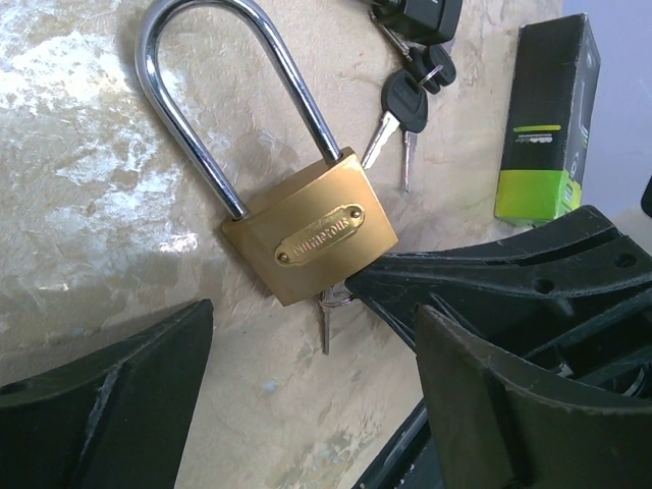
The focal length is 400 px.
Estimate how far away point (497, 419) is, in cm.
7.5
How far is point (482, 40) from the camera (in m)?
0.312
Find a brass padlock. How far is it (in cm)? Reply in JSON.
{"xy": [309, 233], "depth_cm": 14.9}
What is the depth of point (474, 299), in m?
0.172
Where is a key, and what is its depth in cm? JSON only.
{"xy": [403, 99], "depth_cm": 22.4}
